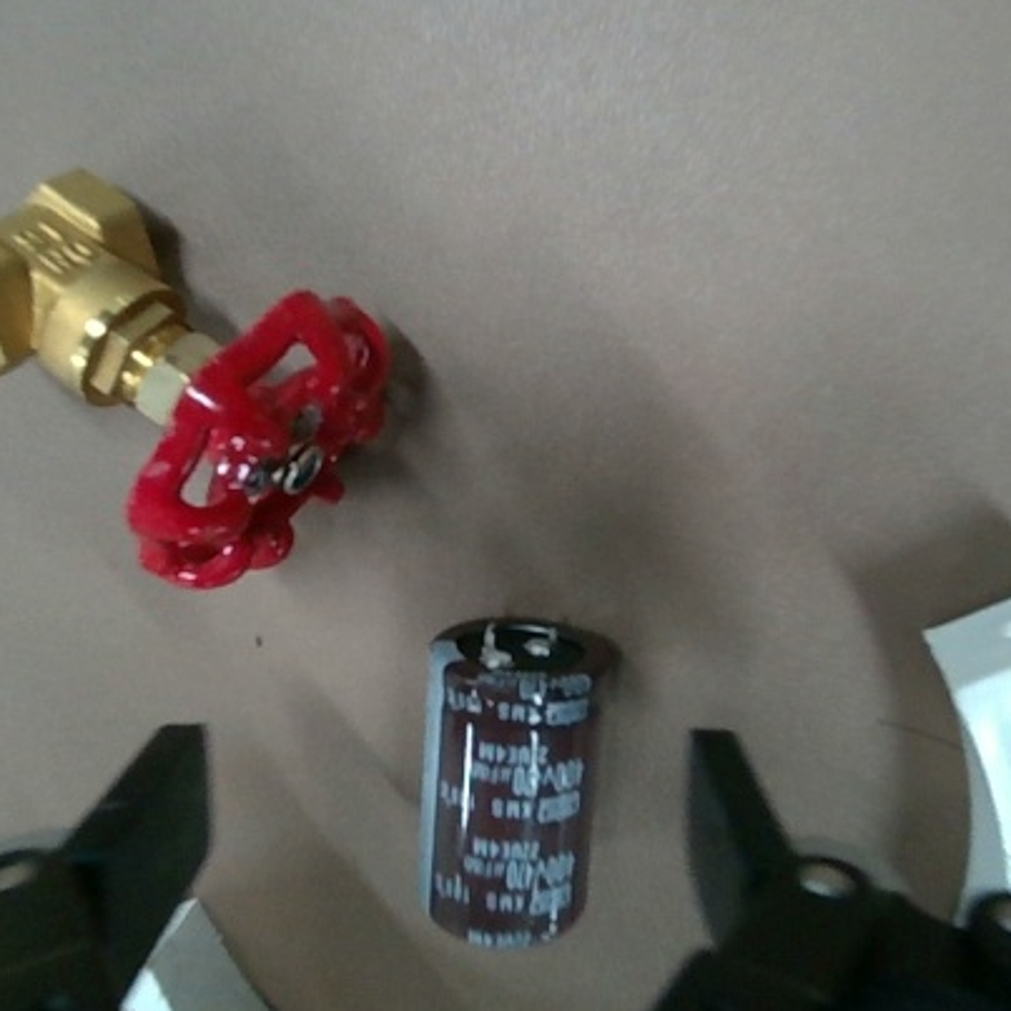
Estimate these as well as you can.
How long would the electrolytic capacitor be if I held it up to a ruler? [cm] Digits only. Answer: 5.3
How broad is the electrolytic capacitor? [cm] Digits only. Answer: 2.7
how far between the red handle at column 169, row 508 and the electrolytic capacitor at column 505, row 773
[cm] Digits only. Answer: 6.6
